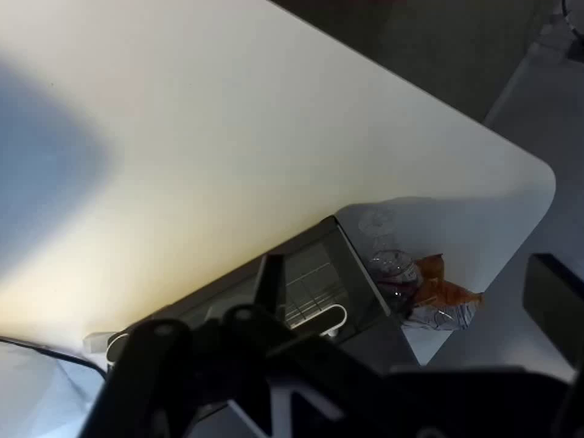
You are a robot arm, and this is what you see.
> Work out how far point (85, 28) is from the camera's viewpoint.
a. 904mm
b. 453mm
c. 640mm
b
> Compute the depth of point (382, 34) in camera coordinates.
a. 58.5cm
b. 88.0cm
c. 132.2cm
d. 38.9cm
c
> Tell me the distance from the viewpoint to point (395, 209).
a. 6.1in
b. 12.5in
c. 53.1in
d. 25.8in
d
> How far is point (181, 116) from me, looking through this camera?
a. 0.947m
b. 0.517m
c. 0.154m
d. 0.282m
b
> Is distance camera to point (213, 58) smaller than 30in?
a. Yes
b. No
a
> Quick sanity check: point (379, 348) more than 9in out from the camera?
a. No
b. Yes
b
